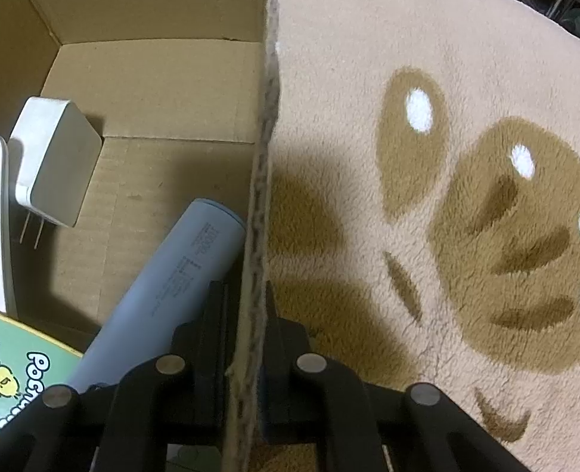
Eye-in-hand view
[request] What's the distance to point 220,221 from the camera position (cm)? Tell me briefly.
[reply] Estimated at 14.3 centimetres.
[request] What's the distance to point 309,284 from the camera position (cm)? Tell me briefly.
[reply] Estimated at 16.9 centimetres.
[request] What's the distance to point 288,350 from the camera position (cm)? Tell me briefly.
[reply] Estimated at 8.8 centimetres.
